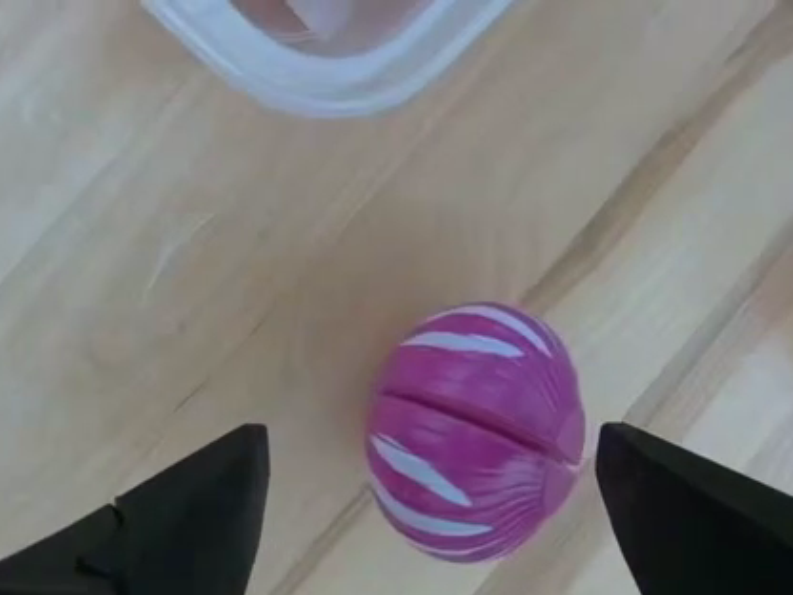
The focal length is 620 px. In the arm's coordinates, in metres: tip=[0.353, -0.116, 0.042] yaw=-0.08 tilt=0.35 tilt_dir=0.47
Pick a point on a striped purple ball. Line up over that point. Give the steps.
Striped purple ball: at (477, 430)
Spot straight below the gripper: (435, 453)
Offset right in the picture ≈ 0.007 m
Offset up in the picture ≈ 0.005 m
Picture right, in the arm's axes = (cos(yaw), sin(yaw)) = (cos(-0.08), sin(-0.08)) = (0.997, -0.080)
Picture up, in the arm's axes = (-sin(yaw), cos(yaw)) = (0.080, 0.997)
Move = offset right × picture right + offset up × picture up = 0.007 × (0.997, -0.080) + 0.005 × (0.080, 0.997) = (0.007, 0.004) m
New position = tip + move = (0.353, -0.116) + (0.007, 0.004) = (0.360, -0.112) m
Distance to move = √(0.007² + 0.004²) = 0.008 m
Already lined up (within 0.02 m)? 0.008 < 0.02, so yes
